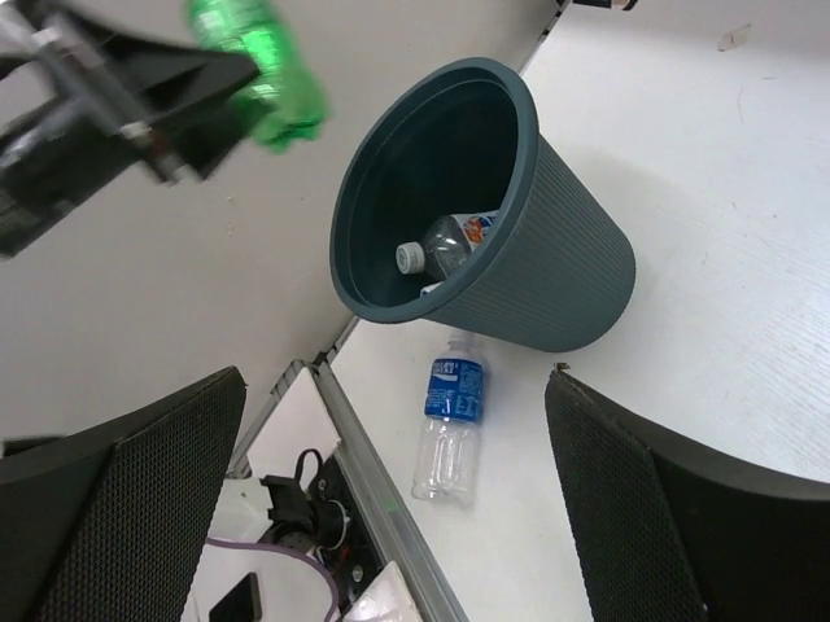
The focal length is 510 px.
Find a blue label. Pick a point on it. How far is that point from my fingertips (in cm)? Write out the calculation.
Where the fingertips would meet: at (393, 375), depth ~ 14.9 cm
Blue label: at (457, 381), depth ~ 59.0 cm
Forward = object depth - fingertip depth = 59.0 - 14.9 = 44.1 cm
Right of the fingertips ~ 5.5 cm
Down from the fingertips ~ 5.6 cm
Distance = sqrt(forward**2 + right**2 + down**2) = sqrt(44.1**2 + 5.5**2 + 5.6**2) = 44.8 cm
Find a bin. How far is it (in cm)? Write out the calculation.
Position in the image: (457, 148)
Opposite edges: (383, 117), (536, 348)
Size in the image = sqrt((536 - 383)**2 + (348 - 117)**2) = 277 px
Physical size ~ 27.5 cm
Depth = focal length * physical size / size in the image = 510 * 27.5 / 277 = 50.6 cm
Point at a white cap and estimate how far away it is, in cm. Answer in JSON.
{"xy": [410, 255], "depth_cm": 49.6}
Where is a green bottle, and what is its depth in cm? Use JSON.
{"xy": [280, 106], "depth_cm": 34.3}
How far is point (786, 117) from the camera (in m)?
0.459
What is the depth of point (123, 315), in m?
0.742
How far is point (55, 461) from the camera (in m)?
0.080
